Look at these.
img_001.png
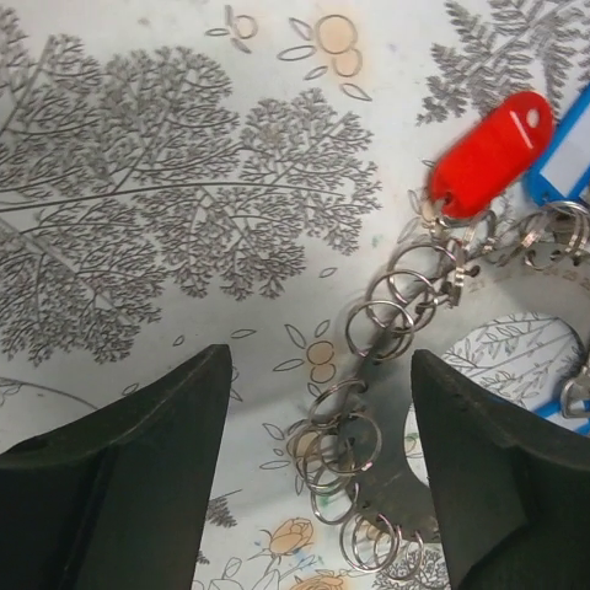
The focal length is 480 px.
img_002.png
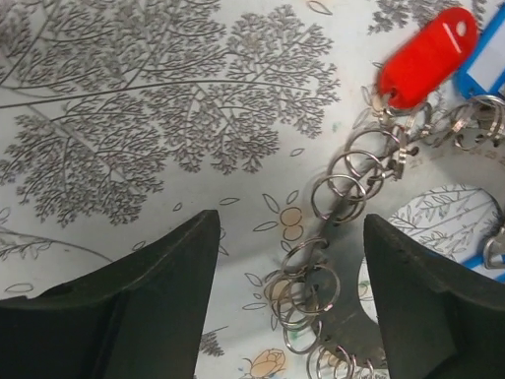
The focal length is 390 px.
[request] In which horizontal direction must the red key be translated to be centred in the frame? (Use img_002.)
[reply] Left.
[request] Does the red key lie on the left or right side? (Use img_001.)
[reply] Right.
